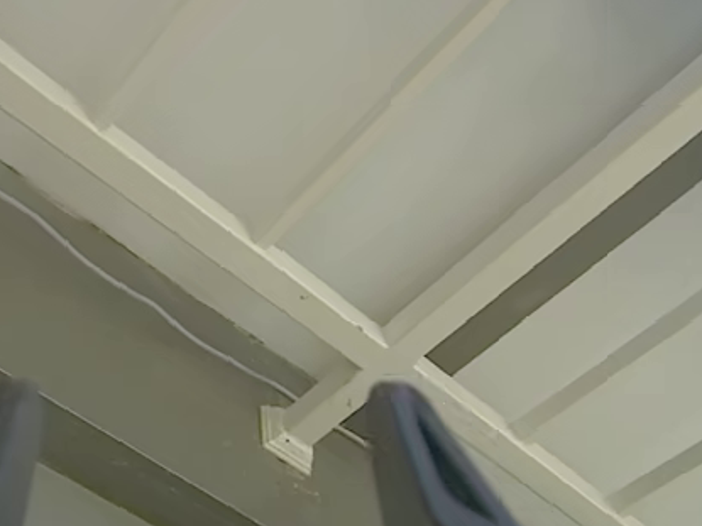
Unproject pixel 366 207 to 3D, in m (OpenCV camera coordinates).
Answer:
(0.016, -0.069, 1.078)

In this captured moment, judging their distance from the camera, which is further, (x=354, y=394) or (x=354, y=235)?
(x=354, y=235)

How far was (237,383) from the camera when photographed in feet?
3.187

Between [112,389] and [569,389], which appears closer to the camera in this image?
[112,389]

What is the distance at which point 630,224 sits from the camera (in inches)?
41.87

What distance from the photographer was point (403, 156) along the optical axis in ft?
3.442

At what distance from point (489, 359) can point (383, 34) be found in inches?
18.16

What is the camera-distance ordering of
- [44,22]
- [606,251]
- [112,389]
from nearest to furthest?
[112,389]
[44,22]
[606,251]

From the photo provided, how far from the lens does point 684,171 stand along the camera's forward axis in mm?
1034

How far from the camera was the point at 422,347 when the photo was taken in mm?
889

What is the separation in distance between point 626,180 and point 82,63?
22.84 inches

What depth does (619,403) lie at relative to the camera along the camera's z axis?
1236mm

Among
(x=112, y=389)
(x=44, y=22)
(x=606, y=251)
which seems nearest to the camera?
(x=112, y=389)

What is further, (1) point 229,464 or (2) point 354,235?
(2) point 354,235

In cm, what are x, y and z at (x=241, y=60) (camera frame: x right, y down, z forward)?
(-12.6, -23.0, 96.1)

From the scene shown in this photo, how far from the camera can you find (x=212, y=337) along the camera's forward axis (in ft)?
3.296

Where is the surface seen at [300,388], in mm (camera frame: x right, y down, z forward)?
(-65, 162, 1081)

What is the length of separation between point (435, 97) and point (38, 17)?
0.459 meters

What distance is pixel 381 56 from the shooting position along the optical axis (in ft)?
3.226

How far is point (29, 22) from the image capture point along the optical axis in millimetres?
901

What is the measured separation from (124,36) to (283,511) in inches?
21.75

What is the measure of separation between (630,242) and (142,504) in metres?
0.680

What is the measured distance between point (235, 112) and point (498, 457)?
1.637 feet
